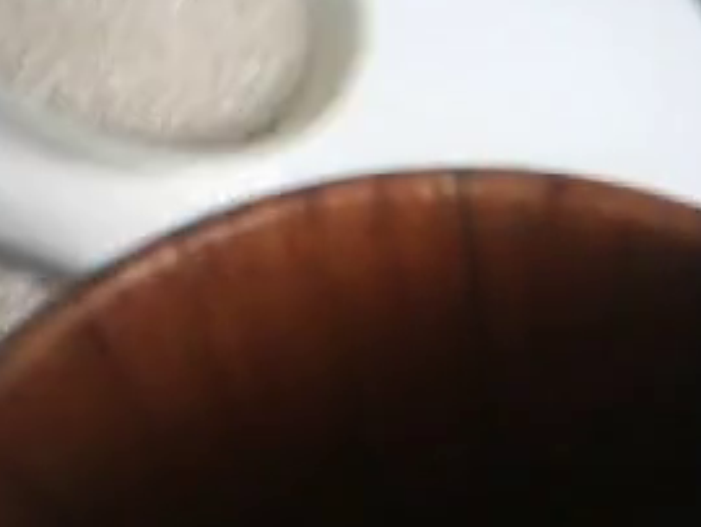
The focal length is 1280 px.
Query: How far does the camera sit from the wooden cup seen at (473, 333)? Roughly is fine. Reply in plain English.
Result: The wooden cup seen at (473, 333) lies at roughly 10 centimetres from the camera.
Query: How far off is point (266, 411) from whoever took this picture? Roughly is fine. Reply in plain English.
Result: Seen from the camera, point (266, 411) lies at a depth of 10 centimetres.
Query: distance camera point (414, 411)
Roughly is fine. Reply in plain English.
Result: From the viewpoint of this photo, point (414, 411) is 10 centimetres away.
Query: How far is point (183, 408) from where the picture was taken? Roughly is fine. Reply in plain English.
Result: The depth of point (183, 408) is 10 centimetres.
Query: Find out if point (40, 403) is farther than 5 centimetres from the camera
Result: yes
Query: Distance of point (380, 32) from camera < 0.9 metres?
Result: yes
